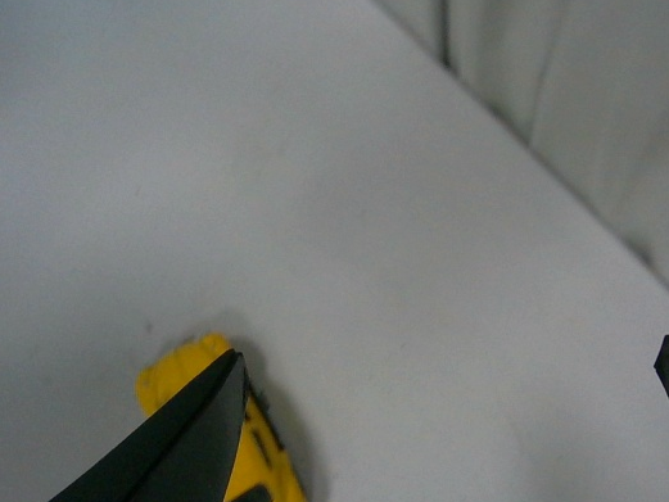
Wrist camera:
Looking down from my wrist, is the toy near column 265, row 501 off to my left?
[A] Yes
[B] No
A
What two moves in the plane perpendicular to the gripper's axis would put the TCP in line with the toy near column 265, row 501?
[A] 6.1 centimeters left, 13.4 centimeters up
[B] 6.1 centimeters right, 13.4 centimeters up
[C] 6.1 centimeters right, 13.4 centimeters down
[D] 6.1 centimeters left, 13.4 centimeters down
D
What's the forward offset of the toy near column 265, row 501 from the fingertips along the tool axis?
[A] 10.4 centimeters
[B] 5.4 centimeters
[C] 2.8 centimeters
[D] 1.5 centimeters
B
